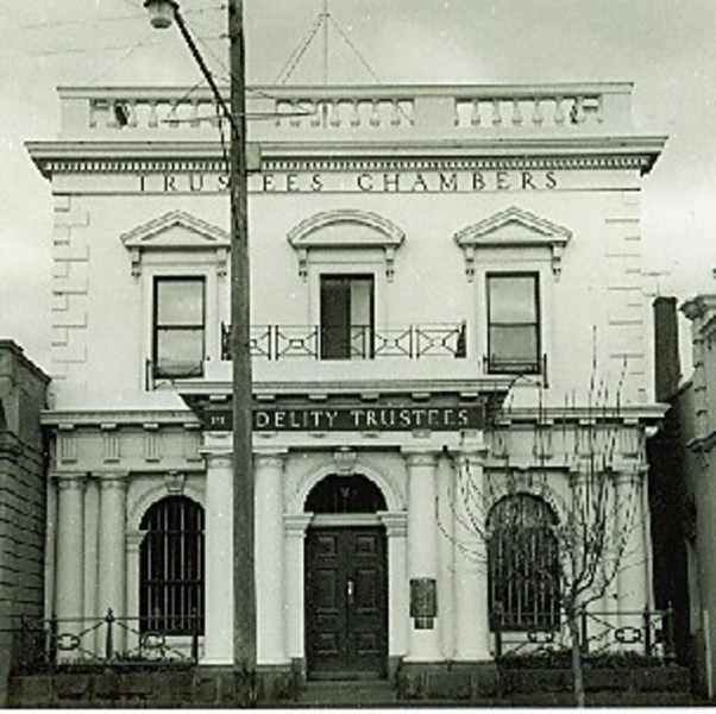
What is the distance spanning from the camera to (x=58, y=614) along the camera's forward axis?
24.9 meters

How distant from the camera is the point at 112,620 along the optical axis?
23.9 m

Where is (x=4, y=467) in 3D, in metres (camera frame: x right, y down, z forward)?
(-5.12, 1.59, 23.27)

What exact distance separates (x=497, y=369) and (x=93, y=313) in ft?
21.5

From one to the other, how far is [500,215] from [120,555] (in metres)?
8.07

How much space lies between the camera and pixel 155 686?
23.3 meters

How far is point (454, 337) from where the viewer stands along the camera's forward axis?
25.7m

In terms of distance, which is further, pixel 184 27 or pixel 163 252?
pixel 163 252

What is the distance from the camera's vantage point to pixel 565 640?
2475 cm

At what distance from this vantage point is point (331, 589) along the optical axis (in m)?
24.4

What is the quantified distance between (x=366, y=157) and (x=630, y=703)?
9.47m

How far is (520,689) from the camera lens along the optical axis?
23.1 m

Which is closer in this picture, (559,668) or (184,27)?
(184,27)

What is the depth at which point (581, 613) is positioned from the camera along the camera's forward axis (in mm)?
20359

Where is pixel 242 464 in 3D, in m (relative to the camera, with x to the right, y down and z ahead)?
(-1.21, 1.12, 16.75)

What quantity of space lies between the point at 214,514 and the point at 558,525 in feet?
17.2

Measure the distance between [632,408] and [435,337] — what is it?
3.28 metres

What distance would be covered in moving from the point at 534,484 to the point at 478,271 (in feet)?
11.6

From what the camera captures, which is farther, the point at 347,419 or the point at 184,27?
the point at 347,419

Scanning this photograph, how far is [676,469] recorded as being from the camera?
2666 centimetres

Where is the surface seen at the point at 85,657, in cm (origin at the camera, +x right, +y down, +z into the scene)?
(-417, 458, 2453)
